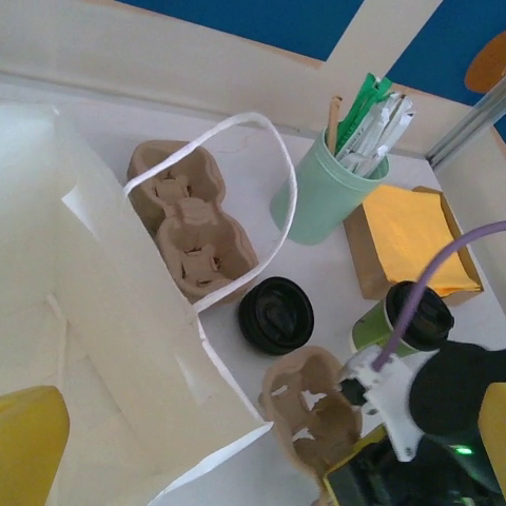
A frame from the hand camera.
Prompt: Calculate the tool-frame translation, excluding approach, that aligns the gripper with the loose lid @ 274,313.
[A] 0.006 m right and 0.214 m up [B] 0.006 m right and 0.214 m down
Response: B

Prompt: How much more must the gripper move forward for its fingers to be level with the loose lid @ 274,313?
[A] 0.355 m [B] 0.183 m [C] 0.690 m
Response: A

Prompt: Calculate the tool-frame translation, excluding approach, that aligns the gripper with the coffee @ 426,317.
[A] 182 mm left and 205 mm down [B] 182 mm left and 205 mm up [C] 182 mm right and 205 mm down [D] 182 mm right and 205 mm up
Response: C

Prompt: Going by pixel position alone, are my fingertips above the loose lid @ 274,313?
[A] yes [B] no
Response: B

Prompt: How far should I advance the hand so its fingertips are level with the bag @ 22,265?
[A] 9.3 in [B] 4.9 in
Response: A

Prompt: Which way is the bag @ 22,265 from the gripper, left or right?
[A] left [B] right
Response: A

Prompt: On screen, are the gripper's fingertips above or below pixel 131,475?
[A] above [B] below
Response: A

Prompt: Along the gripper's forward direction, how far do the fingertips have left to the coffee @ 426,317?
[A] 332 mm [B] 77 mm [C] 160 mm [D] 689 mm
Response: A

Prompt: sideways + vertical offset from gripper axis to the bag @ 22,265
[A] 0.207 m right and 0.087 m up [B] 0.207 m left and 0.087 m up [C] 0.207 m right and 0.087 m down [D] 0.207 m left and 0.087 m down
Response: D

